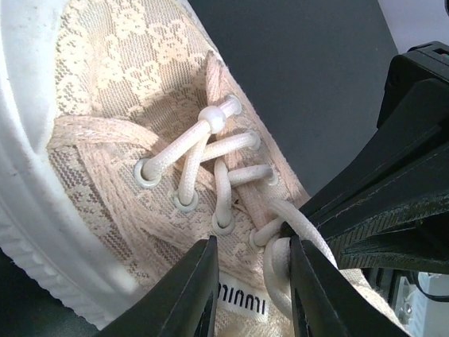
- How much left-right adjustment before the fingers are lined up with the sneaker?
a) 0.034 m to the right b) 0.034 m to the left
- b
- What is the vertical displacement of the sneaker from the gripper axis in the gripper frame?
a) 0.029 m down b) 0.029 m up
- b
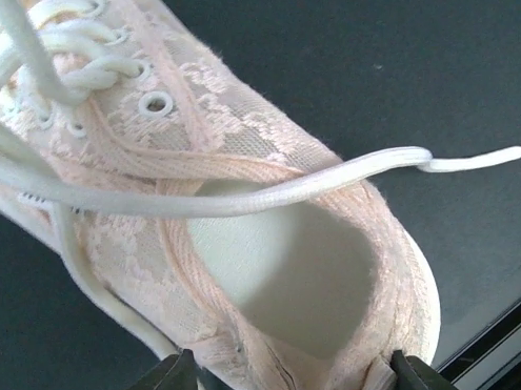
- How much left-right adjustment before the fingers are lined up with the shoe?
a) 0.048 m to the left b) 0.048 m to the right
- a
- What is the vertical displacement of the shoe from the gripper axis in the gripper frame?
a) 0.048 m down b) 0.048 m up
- b
